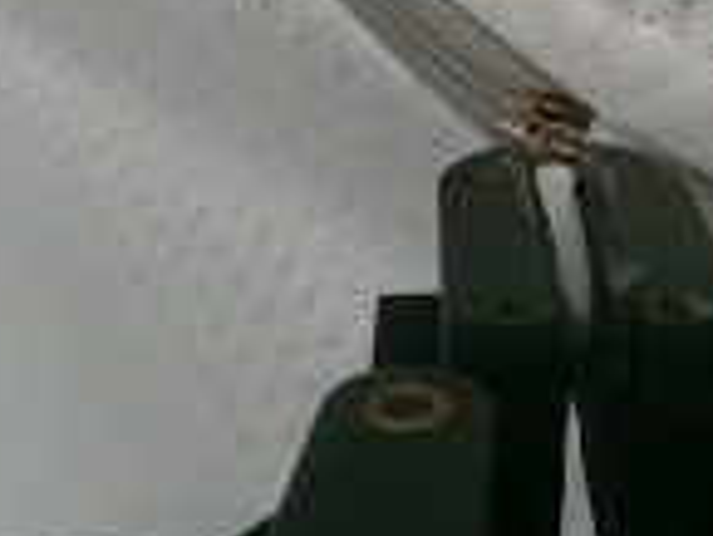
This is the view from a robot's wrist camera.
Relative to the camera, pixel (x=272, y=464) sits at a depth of 5.7 in.
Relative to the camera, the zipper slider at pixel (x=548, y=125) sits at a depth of 4.6 in.
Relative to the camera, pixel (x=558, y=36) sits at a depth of 4.3 in.
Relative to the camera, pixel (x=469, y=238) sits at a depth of 3.5 in.
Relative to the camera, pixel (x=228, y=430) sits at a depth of 6.0 in.
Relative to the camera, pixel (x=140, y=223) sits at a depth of 6.8 in.
